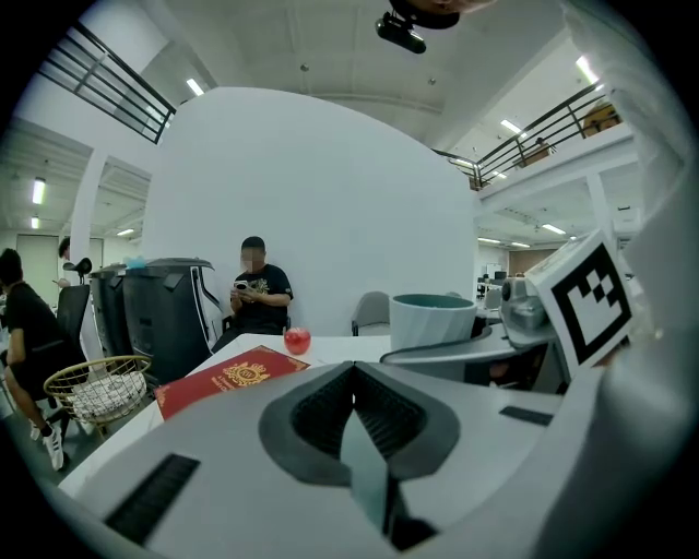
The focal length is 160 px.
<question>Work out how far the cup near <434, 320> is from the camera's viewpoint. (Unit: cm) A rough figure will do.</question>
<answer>~11 centimetres</answer>
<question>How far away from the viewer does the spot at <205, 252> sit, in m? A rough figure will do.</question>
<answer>~1.26 metres</answer>
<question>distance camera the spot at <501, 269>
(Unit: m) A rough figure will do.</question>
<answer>~5.31 metres</answer>
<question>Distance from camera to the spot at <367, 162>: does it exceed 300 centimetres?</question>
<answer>no</answer>
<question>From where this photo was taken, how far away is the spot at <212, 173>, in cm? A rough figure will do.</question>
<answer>~120 centimetres</answer>
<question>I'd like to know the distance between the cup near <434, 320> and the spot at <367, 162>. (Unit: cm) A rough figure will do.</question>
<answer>~162 centimetres</answer>
